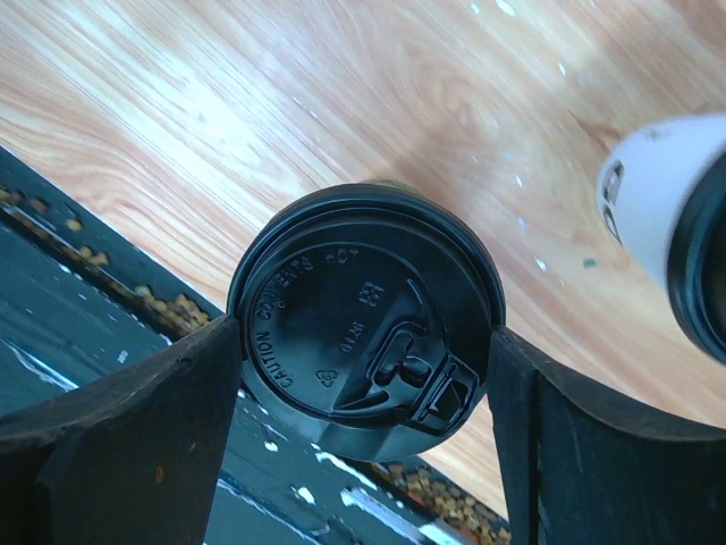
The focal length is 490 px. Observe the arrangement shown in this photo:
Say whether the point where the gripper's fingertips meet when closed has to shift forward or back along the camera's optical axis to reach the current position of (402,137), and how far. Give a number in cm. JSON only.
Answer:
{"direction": "forward", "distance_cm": 8.9}

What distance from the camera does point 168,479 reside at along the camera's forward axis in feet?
0.327

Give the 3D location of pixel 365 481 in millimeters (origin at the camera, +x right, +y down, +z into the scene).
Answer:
(2, 137, 318)

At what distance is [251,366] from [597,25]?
208mm

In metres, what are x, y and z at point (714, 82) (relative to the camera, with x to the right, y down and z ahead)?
(0.163, -0.088, 0.217)

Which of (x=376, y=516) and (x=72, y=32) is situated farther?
(x=376, y=516)

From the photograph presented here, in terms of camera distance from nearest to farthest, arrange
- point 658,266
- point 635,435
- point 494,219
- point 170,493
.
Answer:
1. point 635,435
2. point 170,493
3. point 658,266
4. point 494,219

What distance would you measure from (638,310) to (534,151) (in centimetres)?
10.7

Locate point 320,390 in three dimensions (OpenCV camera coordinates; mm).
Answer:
(-13, 36, 151)

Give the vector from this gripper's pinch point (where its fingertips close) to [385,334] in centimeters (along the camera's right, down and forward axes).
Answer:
(0.7, 0.1, -0.7)

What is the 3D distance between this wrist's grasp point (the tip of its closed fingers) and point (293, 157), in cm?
12.7

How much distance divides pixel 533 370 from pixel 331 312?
0.063 m

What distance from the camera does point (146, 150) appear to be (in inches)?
9.87

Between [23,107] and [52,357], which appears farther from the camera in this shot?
[52,357]

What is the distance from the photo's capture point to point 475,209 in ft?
0.811

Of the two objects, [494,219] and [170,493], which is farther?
[494,219]

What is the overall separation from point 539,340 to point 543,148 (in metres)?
0.106

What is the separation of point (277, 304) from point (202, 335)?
0.92 inches

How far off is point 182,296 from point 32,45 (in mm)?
145

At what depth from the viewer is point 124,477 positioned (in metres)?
0.083

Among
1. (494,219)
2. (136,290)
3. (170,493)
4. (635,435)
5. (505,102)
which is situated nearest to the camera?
(635,435)

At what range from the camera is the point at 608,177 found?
8.70 inches

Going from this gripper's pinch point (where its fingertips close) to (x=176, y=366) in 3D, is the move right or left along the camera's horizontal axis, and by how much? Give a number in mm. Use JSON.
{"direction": "left", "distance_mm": 39}

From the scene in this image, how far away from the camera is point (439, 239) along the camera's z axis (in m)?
0.136

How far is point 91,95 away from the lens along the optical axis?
0.243 metres

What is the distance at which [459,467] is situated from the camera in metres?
0.305

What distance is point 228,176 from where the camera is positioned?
25.2 cm
